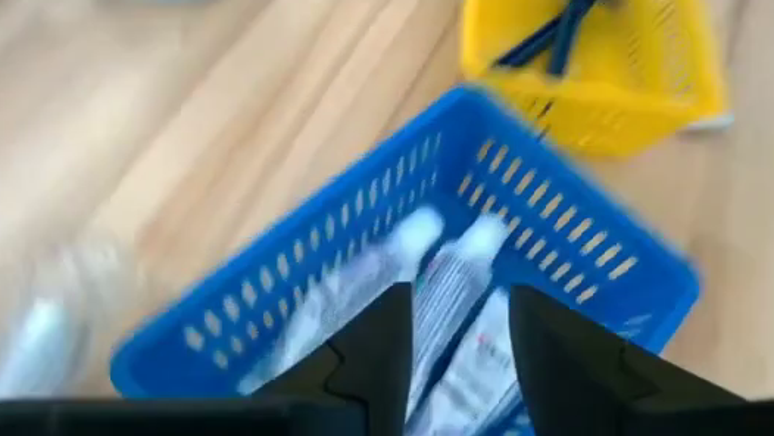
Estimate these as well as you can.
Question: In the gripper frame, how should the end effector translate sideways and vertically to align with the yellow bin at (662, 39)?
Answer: 11.3 cm to the right, 6.2 cm up

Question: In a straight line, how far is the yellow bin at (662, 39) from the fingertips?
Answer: around 20.7 cm

